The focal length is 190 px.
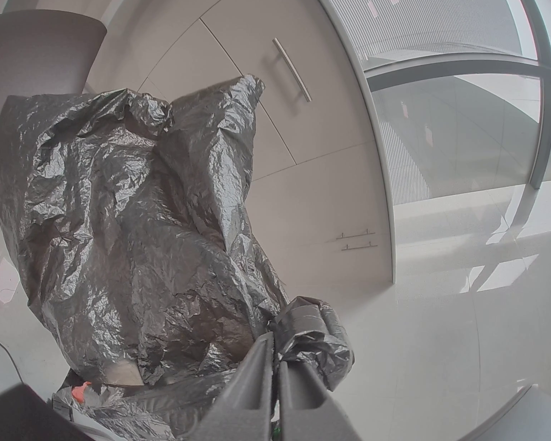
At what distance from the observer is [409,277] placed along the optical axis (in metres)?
0.827

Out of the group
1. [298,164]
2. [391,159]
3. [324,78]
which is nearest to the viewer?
[324,78]

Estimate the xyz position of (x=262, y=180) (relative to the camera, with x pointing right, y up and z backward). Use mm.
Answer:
(-42, 130, -593)

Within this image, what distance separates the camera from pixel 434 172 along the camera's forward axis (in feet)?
2.731

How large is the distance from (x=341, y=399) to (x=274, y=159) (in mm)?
1033

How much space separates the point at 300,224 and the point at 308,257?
0.797ft

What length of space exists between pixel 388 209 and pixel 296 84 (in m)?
0.454

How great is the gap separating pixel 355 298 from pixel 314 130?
34.40 inches

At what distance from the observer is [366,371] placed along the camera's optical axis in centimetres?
62.6

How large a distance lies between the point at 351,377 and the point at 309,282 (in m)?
0.585

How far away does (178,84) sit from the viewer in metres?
0.394

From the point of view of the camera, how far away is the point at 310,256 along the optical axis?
0.863m

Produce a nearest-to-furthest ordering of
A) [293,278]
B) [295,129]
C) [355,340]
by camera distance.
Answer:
1. [295,129]
2. [355,340]
3. [293,278]

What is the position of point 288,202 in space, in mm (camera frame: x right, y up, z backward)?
(46, 62, -643)

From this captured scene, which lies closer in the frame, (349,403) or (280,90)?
(280,90)

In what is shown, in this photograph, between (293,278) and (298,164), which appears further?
(293,278)

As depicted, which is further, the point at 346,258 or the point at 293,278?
the point at 293,278

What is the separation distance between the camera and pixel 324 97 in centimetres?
36.9

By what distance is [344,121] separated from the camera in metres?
0.400

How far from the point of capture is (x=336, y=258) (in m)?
0.828

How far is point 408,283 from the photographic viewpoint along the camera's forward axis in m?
0.806

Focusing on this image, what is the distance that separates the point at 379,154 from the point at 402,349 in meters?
0.831

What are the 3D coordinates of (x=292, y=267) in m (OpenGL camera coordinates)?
(0.097, -0.256, -0.984)
